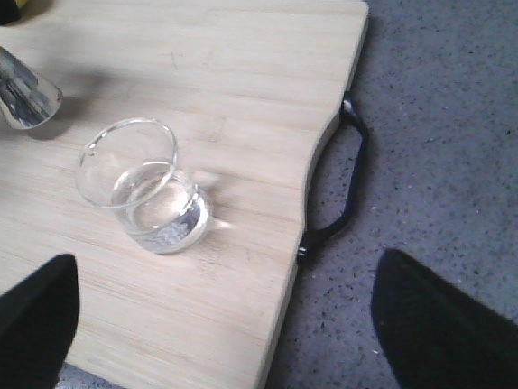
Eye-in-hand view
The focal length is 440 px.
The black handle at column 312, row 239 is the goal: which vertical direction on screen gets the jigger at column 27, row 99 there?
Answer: down
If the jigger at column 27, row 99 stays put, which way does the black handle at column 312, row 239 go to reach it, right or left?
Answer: left
